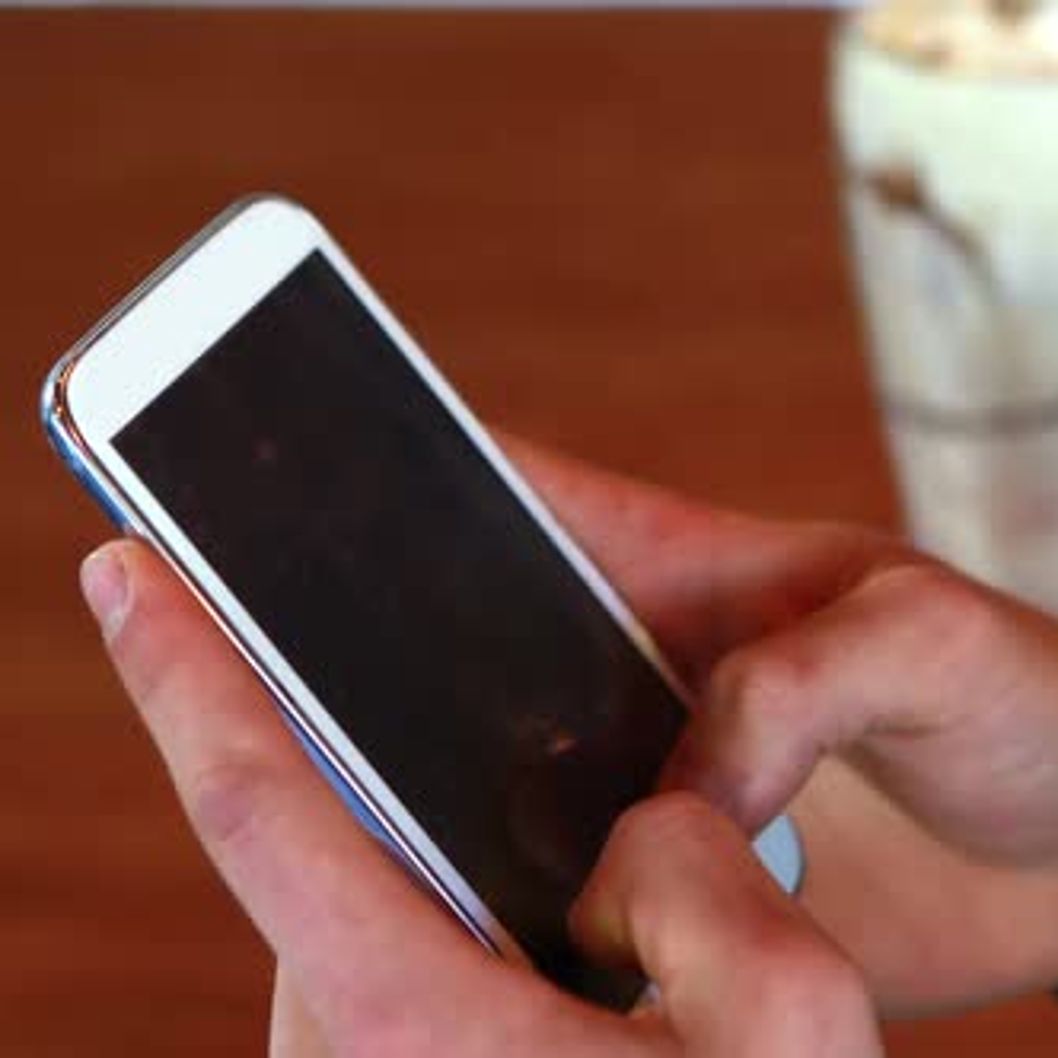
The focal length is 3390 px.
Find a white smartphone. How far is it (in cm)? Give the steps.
Pixel: (377, 575)
Edges: (154, 275), (638, 989)
Span in pixels = sqrt((638 - 154)^2 + (989 - 275)^2) = 863 px
True span: about 13.6 cm
Distance = focal length * true span / span in pixels = 3390 * 13.6 / 863 = 53.4 cm
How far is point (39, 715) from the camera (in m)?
0.678
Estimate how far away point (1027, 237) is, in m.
0.659
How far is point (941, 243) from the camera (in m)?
0.665
